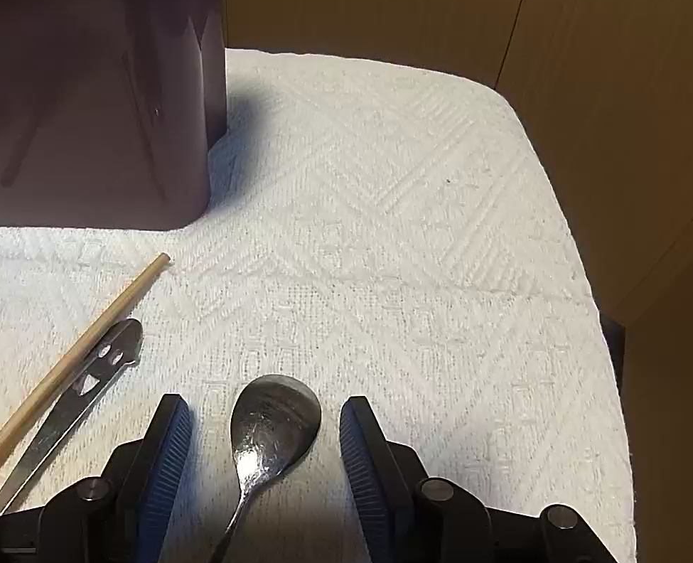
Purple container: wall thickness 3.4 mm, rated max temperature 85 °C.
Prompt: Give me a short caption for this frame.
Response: Gripper over utensils on white cloth

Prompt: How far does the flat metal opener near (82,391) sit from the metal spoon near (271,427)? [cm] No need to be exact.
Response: 6 cm

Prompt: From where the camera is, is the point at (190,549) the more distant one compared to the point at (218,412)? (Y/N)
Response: N

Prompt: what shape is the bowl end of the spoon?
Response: It's a rounded oval that narrows toward the handle.

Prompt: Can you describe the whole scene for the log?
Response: A black two-jaw gripper is at the bottom of the view, with a spoon between its jaws. To the left are a thin wooden stick and a flat metal utensil with cutouts, and a purple container stands behind them. Everything sits on a white textured covering, with brown wood panels beyond its edge.

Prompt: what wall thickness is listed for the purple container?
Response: The listed wall thickness is 3.4 mm.

